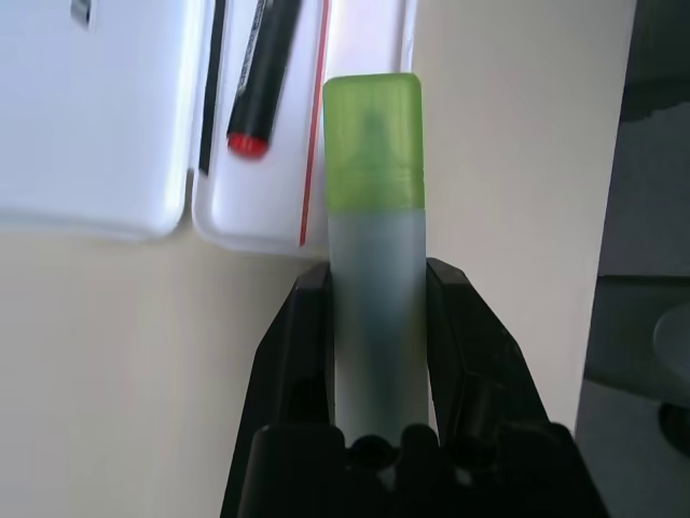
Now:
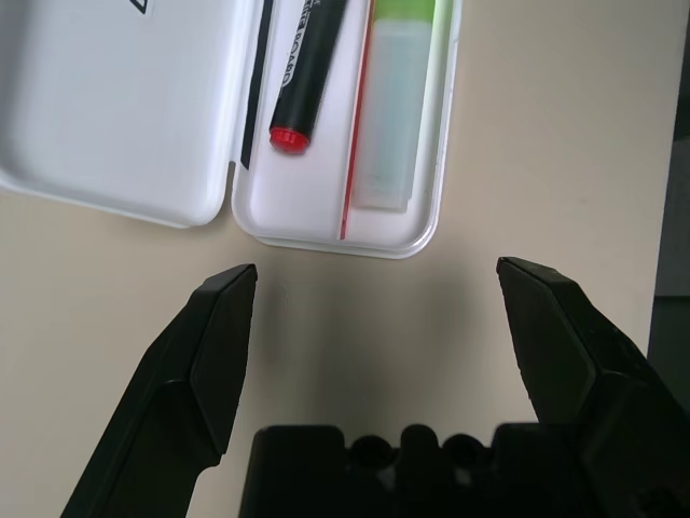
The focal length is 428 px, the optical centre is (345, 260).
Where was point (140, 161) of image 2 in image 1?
[95, 176]
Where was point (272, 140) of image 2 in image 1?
[230, 146]
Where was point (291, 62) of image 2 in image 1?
[246, 64]
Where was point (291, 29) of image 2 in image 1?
[246, 28]
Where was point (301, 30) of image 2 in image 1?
[254, 31]
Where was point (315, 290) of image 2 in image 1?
[279, 293]
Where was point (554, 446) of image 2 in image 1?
on the gripper
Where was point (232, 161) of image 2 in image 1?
[190, 168]
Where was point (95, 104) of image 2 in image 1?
[41, 122]
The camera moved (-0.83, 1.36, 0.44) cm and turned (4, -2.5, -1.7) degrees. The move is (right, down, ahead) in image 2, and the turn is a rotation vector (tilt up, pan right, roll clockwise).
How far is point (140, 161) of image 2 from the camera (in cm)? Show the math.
Match in image 1: (95, 176)
Lens distortion: small
Without the rotation = (95, 176) rotated by (-4, 2.5, 1.7) degrees = (124, 201)
Disparity in y = 201 - 161 = 40 px
Pixels from centre = 201 - 260 = -59 px
Depth = (focal length × move down - pixels from centre × move ahead) / disparity = (428 × 1.36 - (-59) × 0.44) / 40 = (582.08 - (-25.96)) / 40 = 608.04 / 40 = 15.2 cm
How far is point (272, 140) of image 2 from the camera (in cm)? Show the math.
Match in image 1: (230, 146)
Lens distortion: small
Without the rotation = (230, 146) rotated by (-4, 2.5, 1.7) degrees = (254, 175)
Disparity in y = 175 - 140 = 35 px
Pixels from centre = 175 - 260 = -85 px
Depth = (focal length × move down - pixels from centre × move ahead) / disparity = (428 × 1.36 - (-85) × 0.44) / 35 = (582.08 - (-37.4)) / 35 = 619.48 / 35 = 17.7 cm
